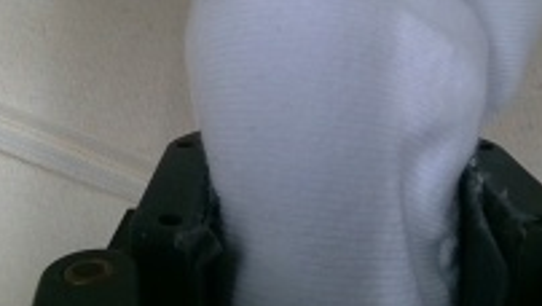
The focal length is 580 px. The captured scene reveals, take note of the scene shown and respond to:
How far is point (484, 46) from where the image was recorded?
9.0cm

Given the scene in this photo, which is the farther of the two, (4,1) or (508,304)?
(4,1)

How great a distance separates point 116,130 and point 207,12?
73 mm

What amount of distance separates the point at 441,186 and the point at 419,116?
1.3 centimetres

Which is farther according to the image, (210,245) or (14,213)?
(14,213)

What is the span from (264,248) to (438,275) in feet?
0.094

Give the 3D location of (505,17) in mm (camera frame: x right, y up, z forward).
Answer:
(37, 21, 90)

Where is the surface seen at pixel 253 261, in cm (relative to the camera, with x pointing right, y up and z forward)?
(-0.2, -1.6, 8.3)

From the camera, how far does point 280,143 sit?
82 millimetres

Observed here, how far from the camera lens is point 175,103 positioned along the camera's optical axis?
14.9 centimetres

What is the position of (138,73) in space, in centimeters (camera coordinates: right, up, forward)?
(-3.4, 2.0, 14.9)

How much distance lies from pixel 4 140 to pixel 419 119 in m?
0.114

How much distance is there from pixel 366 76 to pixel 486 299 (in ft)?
0.118

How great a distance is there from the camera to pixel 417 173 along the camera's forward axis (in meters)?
0.086

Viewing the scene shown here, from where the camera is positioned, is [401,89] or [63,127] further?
[63,127]

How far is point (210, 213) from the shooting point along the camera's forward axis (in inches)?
3.37

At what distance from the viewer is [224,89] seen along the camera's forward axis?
0.084 meters

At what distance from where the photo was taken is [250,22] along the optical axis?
0.266 ft

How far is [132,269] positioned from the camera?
7.2cm

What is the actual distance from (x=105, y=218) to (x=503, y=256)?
0.340ft

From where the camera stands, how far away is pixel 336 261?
8.1cm
